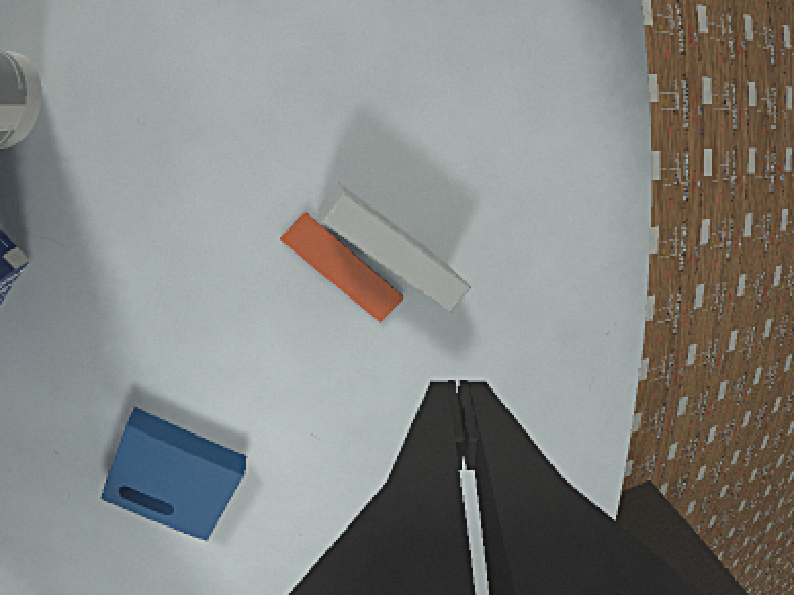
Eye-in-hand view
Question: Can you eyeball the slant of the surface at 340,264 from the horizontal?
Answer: 1°

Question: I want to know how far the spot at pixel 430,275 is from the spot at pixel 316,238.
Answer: 0.05 m

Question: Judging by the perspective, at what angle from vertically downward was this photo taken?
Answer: 23°

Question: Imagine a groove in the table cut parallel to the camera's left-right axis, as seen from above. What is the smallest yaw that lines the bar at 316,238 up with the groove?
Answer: 44°

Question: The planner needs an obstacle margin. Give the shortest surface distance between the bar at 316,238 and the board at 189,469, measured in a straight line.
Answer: 0.10 m

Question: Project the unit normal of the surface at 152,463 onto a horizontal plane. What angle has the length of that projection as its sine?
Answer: 0°

